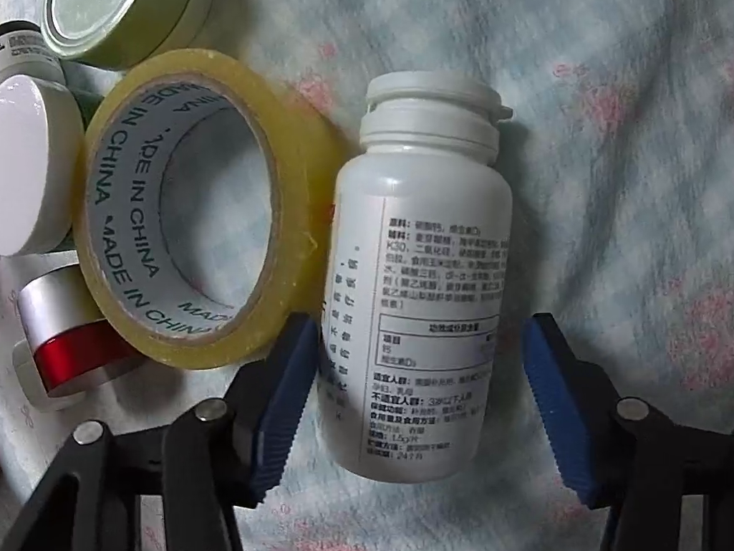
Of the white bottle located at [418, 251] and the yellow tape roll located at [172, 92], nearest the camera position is the white bottle.
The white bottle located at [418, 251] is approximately 4.6 centimetres in width.
